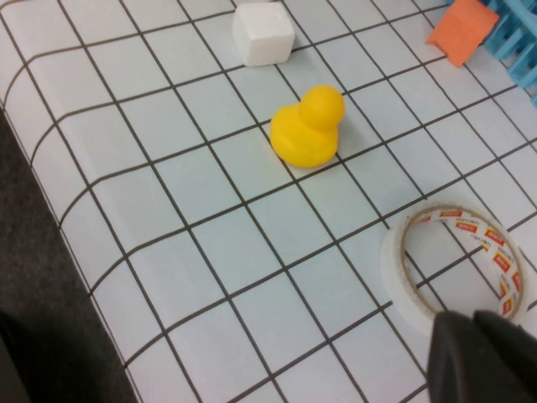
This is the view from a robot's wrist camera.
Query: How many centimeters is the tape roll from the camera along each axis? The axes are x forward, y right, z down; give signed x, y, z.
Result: (33.8, 13.4, 0.8)
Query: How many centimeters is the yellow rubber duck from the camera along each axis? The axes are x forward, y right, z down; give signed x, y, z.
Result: (32.7, 2.7, -5.2)
